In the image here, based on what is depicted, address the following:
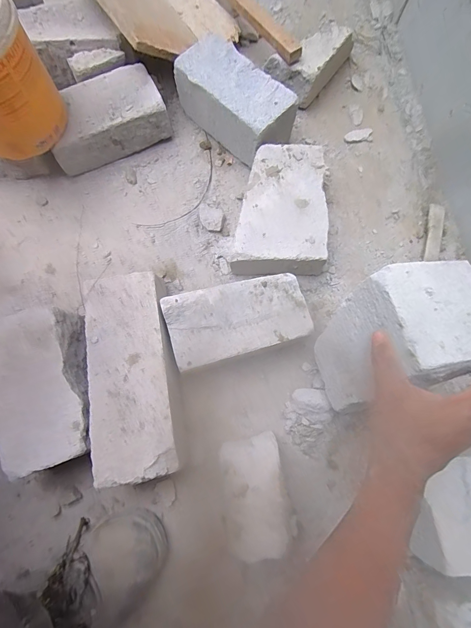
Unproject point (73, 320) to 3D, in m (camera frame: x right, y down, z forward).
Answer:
(-0.235, 0.009, 0.474)

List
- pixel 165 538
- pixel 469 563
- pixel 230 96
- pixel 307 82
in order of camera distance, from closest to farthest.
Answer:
pixel 469 563 < pixel 165 538 < pixel 230 96 < pixel 307 82

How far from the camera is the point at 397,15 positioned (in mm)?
696

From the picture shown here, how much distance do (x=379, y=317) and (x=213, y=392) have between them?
11.15 inches

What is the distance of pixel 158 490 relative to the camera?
1.538 feet

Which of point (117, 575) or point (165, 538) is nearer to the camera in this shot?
point (117, 575)

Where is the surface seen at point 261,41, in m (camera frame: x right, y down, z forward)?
(0.055, -0.579, 0.693)

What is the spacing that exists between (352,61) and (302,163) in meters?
0.361

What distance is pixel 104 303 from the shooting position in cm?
43.7

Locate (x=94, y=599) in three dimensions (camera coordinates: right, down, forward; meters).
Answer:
(-0.169, 0.344, 0.392)

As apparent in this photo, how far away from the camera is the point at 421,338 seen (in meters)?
0.267

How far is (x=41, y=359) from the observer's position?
0.413 metres

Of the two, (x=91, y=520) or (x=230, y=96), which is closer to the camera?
(x=91, y=520)

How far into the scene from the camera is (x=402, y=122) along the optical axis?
2.130 feet

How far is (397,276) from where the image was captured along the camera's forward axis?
0.290 meters

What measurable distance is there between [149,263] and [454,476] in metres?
0.542

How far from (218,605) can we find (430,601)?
10.23 inches

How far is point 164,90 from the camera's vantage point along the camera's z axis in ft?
2.133

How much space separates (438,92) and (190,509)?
83.2 centimetres

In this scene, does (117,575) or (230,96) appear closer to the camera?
(117,575)

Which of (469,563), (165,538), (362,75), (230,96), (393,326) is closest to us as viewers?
(393,326)

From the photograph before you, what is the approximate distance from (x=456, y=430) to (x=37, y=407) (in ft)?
1.432

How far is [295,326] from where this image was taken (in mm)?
454
